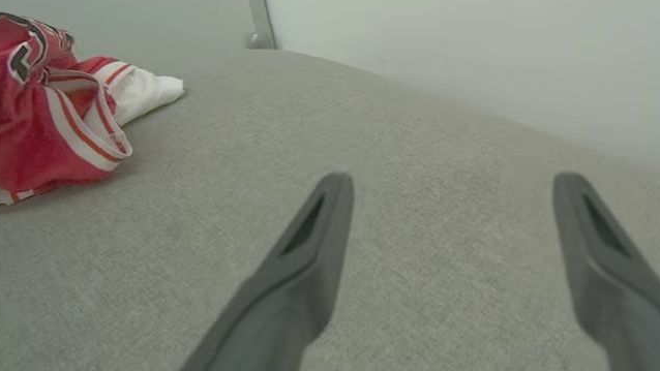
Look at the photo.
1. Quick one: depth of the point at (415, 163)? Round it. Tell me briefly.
36 cm, roughly.
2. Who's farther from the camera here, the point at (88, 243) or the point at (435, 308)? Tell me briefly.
Looks like the point at (88, 243).
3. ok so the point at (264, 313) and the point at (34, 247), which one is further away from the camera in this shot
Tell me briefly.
The point at (34, 247) is further away.
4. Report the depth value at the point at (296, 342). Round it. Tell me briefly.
8 cm or so.
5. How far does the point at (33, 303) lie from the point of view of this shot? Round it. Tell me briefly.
About 30 cm.
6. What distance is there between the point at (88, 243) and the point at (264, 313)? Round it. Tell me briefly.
Best guess: 29 cm.
